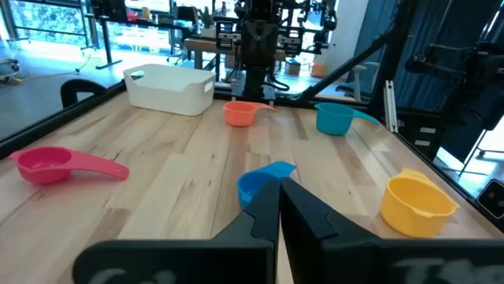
If the handle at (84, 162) were dragged vertically to the bottom of the photo, would the bottom-left quarter contain it? Format: JSON
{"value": "yes"}

If the image is given a quarter turn counterclockwise, would the handle end up below or above the yellow measuring cup? Format: JSON
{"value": "below"}

In standard image coordinates, where y grows downward, which of the handle or the yellow measuring cup has the larger y value? Format: JSON
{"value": "the yellow measuring cup"}

Which direction, right or left, in the camera's frame, would you tell someone to slide the gripper so it sits level with the yellow measuring cup side to side? Format: JSON
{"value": "right"}

